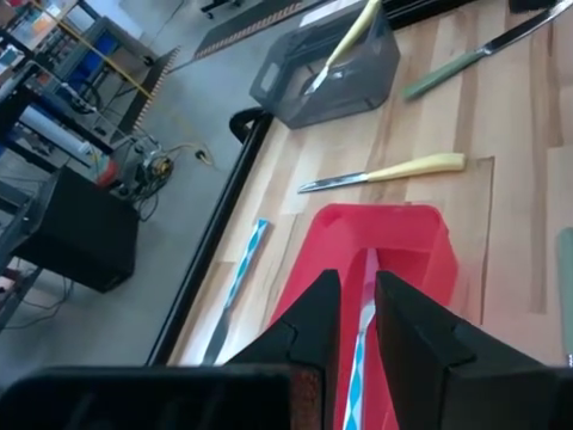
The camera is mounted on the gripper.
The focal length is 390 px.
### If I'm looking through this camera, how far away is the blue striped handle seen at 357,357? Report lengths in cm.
28.0 cm

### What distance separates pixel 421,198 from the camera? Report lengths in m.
0.383 m

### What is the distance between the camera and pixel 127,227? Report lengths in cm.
276.3 cm

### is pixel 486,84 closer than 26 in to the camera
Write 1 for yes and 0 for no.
1

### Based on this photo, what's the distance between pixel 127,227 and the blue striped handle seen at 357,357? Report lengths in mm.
2731 mm

